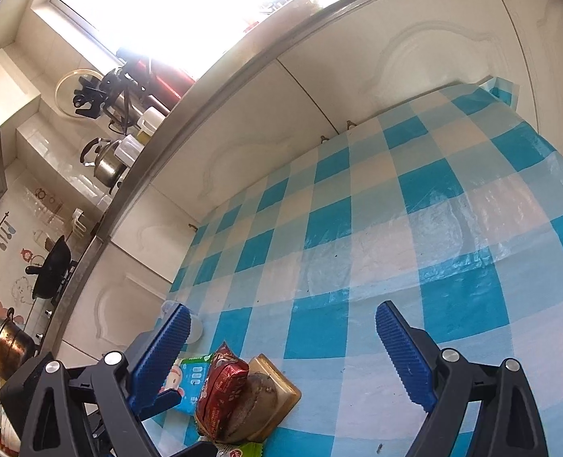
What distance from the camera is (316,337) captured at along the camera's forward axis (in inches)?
6.94

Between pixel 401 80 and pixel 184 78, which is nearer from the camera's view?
pixel 401 80

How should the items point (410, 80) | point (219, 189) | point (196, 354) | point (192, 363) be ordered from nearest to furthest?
point (192, 363), point (196, 354), point (410, 80), point (219, 189)

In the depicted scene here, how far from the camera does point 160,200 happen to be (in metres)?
0.566

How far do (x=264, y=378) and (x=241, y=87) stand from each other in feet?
1.276

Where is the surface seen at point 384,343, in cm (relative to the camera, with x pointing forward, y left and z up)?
(9.7, -4.7, -5.2)

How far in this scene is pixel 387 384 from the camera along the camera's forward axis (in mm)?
117

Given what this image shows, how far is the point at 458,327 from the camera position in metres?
0.110

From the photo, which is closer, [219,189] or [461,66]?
[461,66]

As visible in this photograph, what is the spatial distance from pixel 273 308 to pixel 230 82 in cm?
33.0

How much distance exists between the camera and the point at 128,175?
488 mm

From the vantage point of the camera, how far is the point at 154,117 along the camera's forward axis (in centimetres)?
62.8

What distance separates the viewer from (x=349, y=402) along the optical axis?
4.89 inches

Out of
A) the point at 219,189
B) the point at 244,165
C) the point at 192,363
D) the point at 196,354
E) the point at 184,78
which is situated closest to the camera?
the point at 192,363

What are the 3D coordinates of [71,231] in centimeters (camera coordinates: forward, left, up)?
(95.2, 109.7, -0.3)

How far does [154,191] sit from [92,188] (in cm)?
76.8

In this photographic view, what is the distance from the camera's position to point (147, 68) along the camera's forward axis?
2.017ft

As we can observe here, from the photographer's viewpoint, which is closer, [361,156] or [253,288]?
[253,288]

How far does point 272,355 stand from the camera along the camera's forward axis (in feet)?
0.624

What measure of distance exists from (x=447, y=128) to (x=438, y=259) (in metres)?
0.172

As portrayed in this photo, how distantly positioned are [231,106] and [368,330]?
1.255 feet

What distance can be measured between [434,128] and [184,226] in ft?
1.975

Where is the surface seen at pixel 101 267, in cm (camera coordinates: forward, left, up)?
(70.2, 63.8, -12.9)
